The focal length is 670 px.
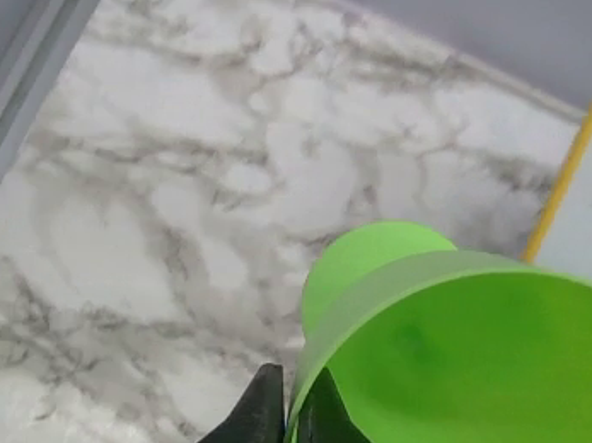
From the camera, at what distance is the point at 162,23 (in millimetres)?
549

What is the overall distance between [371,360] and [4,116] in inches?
15.58

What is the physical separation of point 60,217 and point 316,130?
0.207 metres

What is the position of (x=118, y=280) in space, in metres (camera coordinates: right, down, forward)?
(-0.122, 0.041, 0.464)

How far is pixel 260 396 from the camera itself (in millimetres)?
119

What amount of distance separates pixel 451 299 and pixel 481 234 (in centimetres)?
38.3

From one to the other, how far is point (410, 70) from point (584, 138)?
25.6 cm

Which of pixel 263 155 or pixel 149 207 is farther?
pixel 263 155

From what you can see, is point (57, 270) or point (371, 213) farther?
point (371, 213)

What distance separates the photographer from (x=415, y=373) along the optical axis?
196 millimetres

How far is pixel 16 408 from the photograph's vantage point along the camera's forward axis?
1.370 ft

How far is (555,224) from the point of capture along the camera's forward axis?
1.268 ft

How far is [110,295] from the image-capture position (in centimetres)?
45.9

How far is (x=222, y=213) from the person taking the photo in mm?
501

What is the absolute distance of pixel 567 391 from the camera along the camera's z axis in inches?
6.34

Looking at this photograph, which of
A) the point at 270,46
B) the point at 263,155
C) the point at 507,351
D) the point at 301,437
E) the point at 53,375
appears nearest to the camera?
the point at 301,437

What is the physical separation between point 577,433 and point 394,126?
433 millimetres

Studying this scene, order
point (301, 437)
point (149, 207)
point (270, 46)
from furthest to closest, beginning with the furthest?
point (270, 46) > point (149, 207) > point (301, 437)

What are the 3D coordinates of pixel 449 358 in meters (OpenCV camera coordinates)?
(0.045, 0.040, 0.192)

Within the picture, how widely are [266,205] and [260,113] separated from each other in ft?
0.257

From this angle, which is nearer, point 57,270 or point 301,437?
point 301,437

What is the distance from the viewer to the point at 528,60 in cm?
60.1

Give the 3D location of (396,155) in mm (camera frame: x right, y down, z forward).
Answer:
(84, -53, 559)
